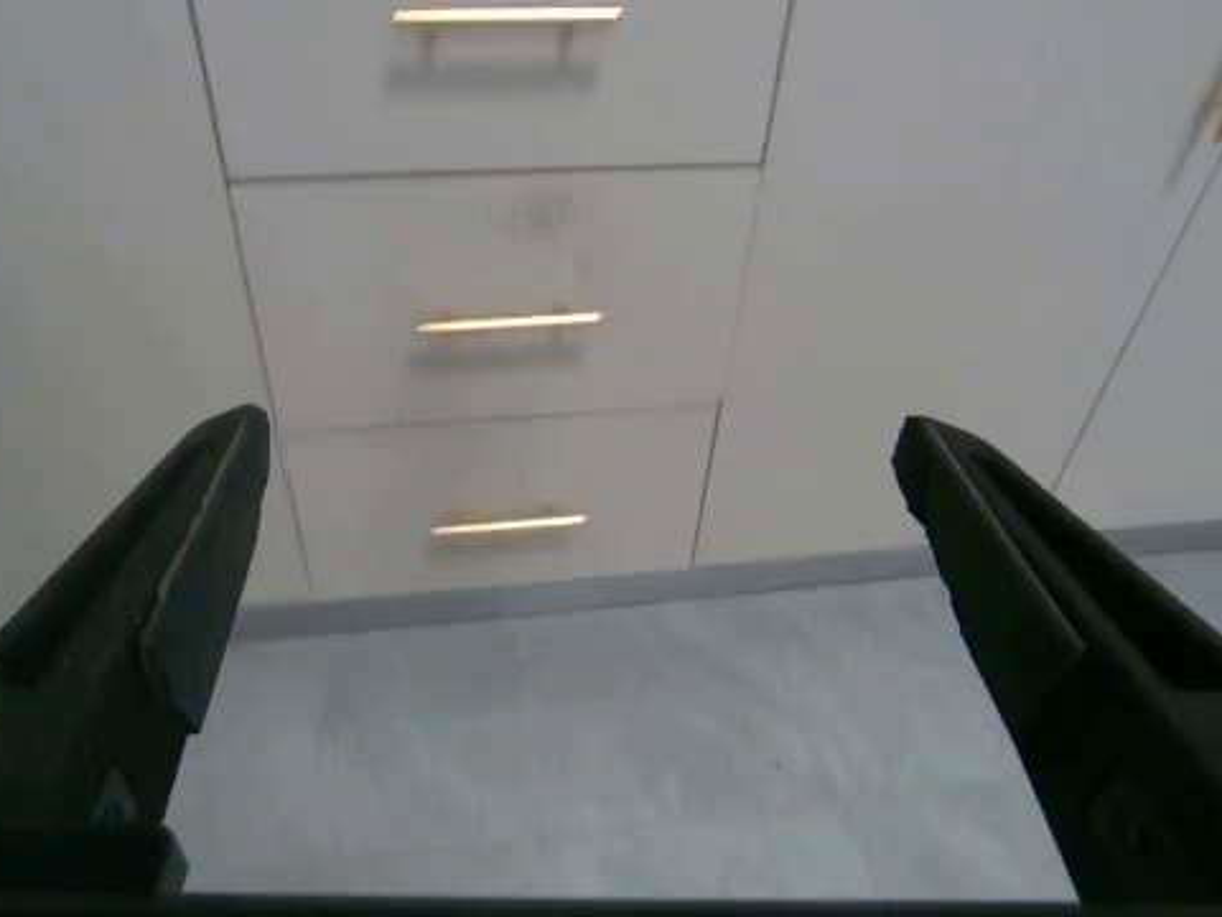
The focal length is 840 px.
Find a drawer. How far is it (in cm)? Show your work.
Location: (355, 92)
Opposite edges: (212, 89), (772, 89)
Span in the image = 772 - 212 = 560 px
Physical span ≈ 37.3 cm
Distance = focal length * physical span / span in the image = 840 * 37.3 / 560 = 55.9 cm
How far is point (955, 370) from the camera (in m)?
0.76
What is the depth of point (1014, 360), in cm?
76.6
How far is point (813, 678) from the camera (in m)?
0.87
